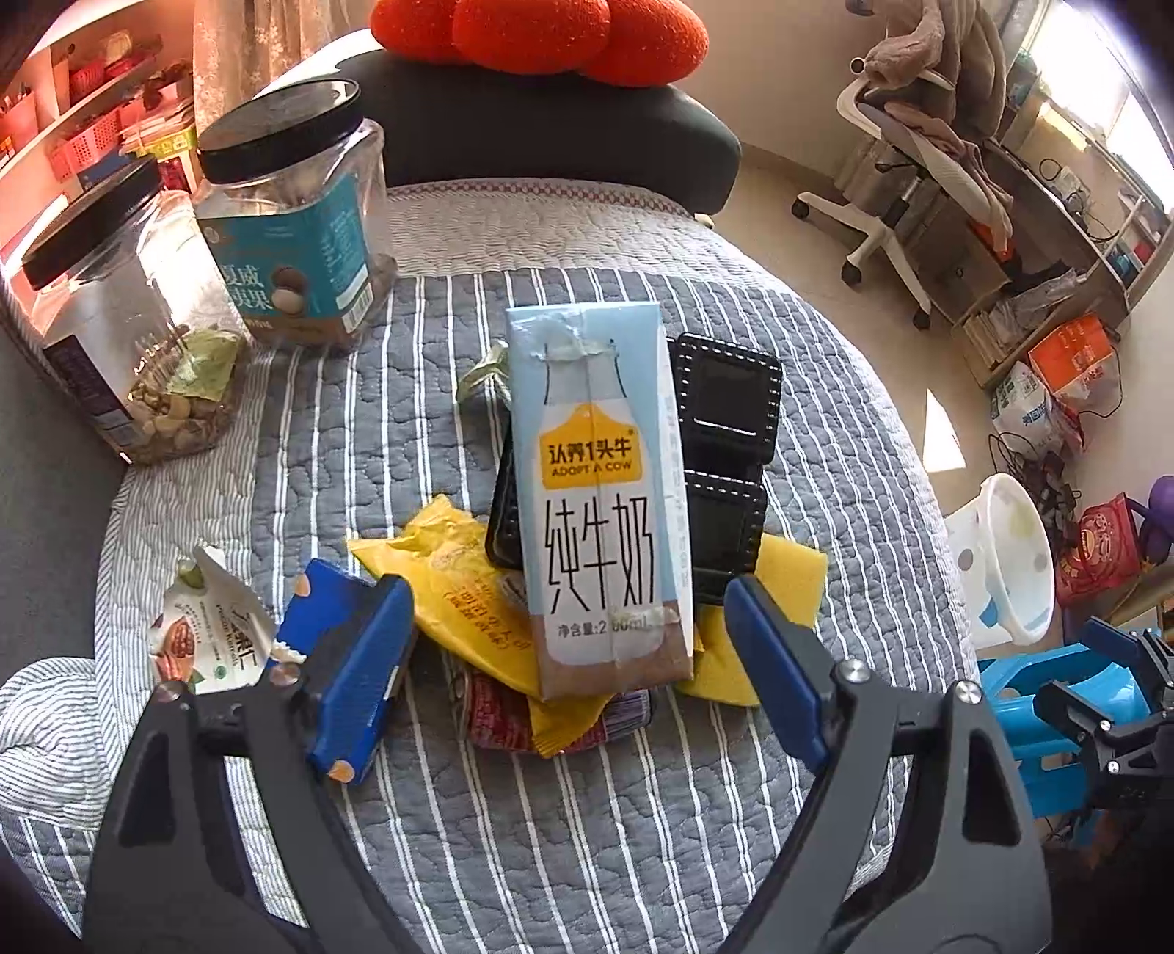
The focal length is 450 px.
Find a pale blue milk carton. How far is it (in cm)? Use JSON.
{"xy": [599, 500], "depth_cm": 12.3}
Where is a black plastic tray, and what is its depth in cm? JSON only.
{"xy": [726, 439], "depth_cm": 16.3}
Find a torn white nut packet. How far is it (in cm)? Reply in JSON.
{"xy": [213, 638], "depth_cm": 15.9}
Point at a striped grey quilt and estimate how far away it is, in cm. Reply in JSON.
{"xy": [587, 807], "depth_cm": 17.1}
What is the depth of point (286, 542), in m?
0.202
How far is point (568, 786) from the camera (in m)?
0.175
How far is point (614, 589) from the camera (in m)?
0.121
